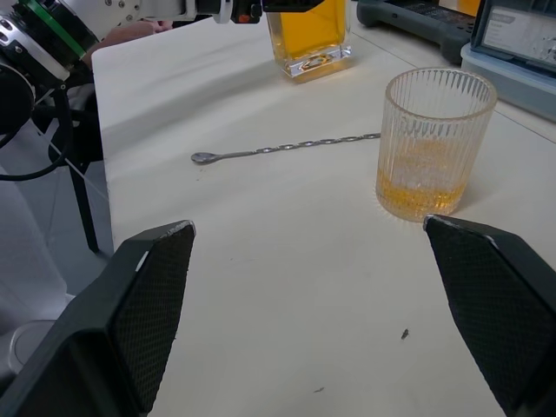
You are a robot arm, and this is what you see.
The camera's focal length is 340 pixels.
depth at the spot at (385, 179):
10.3 in
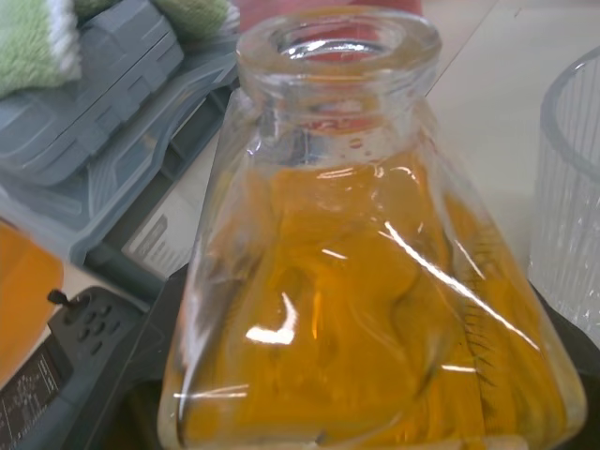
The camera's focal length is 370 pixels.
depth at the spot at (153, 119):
7.9 in
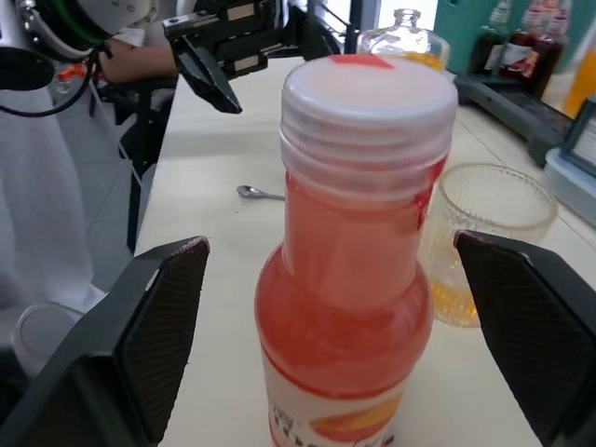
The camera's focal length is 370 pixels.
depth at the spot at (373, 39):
15.3 in
